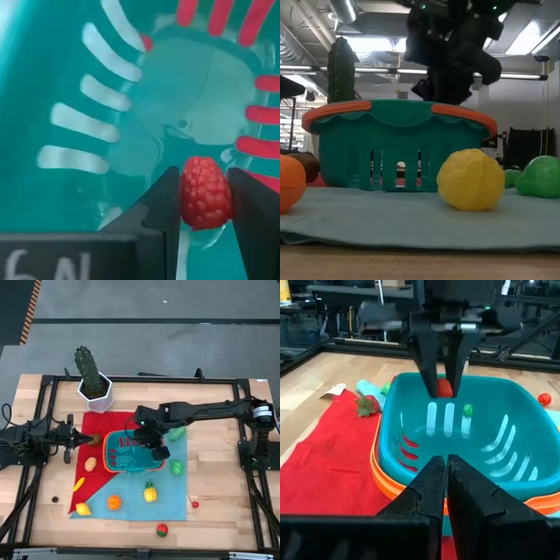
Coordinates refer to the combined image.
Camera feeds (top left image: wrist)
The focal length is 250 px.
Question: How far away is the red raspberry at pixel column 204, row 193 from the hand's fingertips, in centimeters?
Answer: About 1.1 centimeters.

